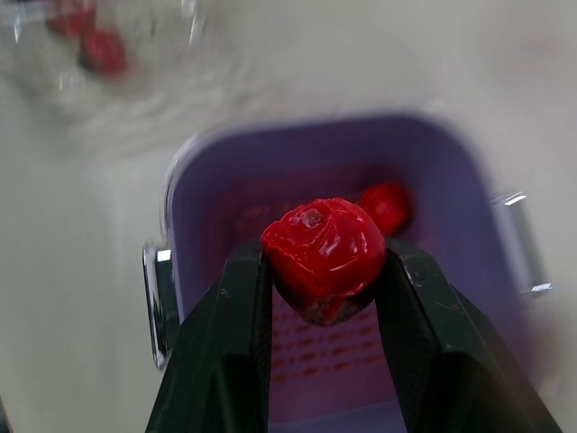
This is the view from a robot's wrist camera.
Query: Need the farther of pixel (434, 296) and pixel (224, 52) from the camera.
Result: Pixel (224, 52).
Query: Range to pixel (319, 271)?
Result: Roughly 74 mm.
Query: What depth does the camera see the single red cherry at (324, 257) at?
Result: Roughly 75 mm.
